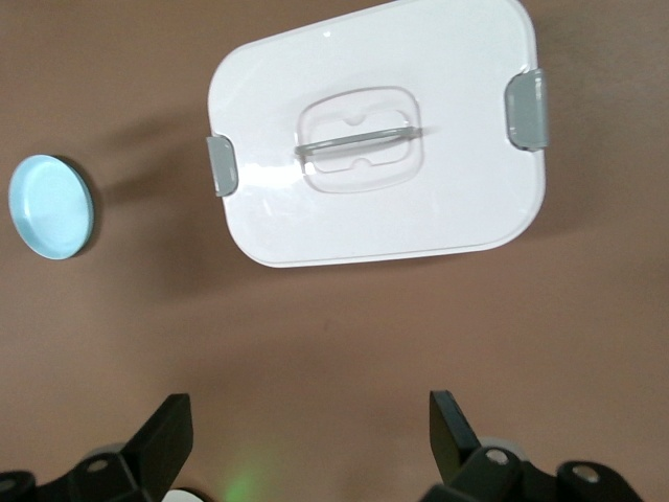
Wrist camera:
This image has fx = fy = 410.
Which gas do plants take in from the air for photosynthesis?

Carbon dioxide

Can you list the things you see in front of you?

White lidded container, light blue round item, black gripper fingers

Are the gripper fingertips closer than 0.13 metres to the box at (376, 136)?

No.

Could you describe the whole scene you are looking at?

A white container lid with grey clips and a handle sits on a plain brown surface, with a small light blue round object to its left. Two black gripper fingers reach in from the bottom edge, and there is a faint green glow on the surface between them.

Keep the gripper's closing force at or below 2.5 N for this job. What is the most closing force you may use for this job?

You may use at most 2.5 N of closing force.

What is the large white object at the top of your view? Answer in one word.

Container

